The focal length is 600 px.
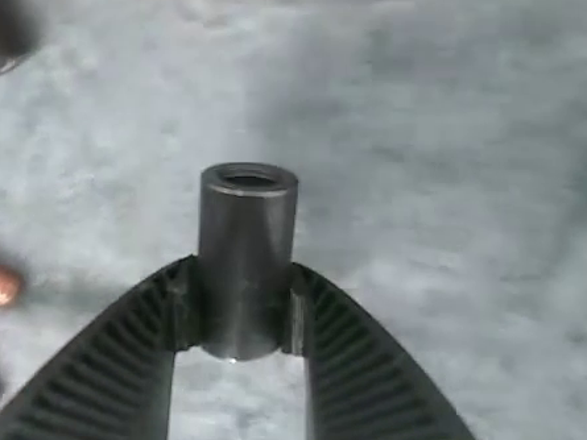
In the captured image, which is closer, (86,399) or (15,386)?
(86,399)

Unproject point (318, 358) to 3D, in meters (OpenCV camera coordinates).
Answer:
(0.004, 0.023, 0.103)

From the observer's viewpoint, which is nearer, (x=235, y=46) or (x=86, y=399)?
(x=86, y=399)

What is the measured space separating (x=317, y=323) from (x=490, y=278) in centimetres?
6.1

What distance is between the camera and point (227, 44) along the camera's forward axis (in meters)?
0.138

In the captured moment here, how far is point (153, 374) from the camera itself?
0.099 meters

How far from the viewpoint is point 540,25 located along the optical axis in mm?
135

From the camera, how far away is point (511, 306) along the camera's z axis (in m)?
0.155

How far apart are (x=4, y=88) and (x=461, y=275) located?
12.3cm

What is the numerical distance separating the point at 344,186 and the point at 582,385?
0.080 meters

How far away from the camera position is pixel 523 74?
0.452 feet

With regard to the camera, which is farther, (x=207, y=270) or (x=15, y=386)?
(x=15, y=386)

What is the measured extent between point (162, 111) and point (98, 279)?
0.049 meters

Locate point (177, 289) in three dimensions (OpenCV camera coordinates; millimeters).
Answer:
(-22, 13, 115)

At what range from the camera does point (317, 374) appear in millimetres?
100

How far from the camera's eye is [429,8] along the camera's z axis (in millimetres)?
134

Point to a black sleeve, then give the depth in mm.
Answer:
(246, 249), 113 mm

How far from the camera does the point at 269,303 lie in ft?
0.391
